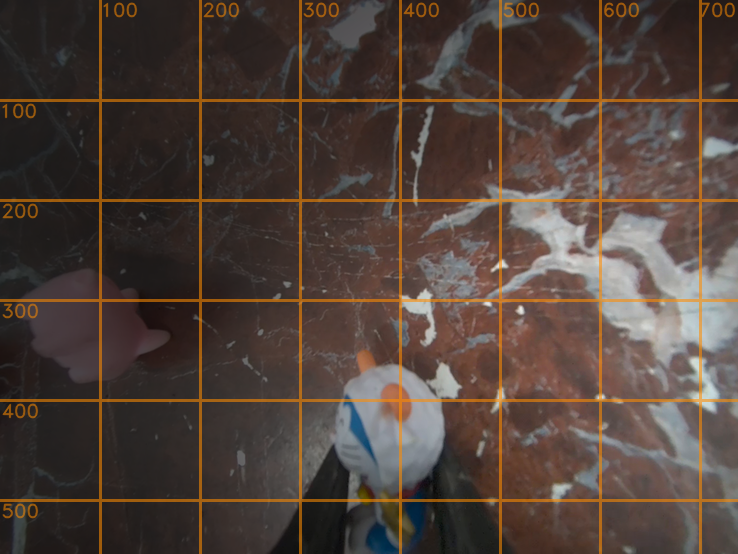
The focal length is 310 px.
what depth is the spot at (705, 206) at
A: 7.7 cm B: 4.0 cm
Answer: A
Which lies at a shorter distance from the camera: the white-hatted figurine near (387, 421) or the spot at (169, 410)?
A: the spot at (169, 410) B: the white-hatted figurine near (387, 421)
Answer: B
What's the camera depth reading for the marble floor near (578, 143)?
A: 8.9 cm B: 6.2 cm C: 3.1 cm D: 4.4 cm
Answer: A
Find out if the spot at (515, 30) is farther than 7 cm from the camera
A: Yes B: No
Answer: A
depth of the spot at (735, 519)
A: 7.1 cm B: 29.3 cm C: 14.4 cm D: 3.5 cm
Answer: A
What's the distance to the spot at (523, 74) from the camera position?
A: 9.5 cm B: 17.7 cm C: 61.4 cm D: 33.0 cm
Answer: A
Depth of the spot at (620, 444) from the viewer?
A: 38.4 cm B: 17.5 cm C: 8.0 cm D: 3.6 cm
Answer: C
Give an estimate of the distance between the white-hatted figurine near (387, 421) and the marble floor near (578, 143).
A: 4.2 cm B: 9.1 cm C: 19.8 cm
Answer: B
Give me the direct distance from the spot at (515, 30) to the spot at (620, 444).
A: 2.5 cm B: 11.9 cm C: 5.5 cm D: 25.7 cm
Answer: B
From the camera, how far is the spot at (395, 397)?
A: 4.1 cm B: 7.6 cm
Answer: B
